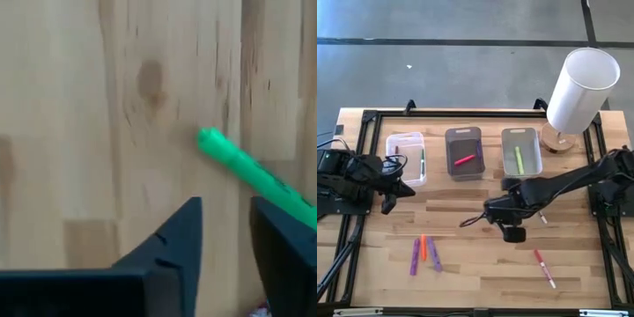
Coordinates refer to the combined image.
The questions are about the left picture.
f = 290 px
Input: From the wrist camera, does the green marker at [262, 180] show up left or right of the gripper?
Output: right
